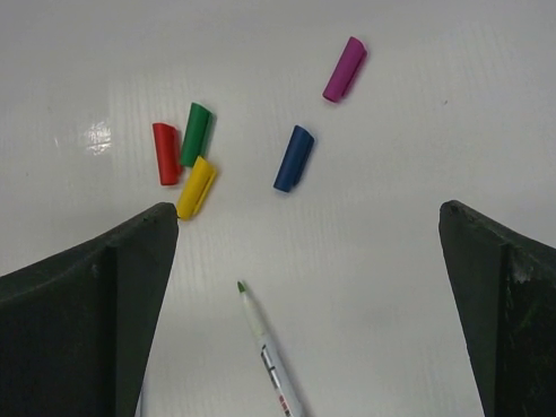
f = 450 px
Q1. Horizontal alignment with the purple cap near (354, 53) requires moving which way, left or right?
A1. The purple cap near (354, 53)? right.

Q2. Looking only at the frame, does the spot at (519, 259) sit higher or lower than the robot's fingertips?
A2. The spot at (519, 259) is lower in the frame.

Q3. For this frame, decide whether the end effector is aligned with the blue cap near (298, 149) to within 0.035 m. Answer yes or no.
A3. no

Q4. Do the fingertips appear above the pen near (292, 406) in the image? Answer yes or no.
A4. Yes.

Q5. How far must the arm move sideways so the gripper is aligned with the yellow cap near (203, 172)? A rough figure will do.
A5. I'd say 7 cm left.

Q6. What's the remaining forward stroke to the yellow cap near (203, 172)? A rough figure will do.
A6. Close to 9 cm.

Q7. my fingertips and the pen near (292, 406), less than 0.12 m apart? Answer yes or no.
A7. no

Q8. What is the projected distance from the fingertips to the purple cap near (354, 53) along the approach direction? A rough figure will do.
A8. Still 15 cm.

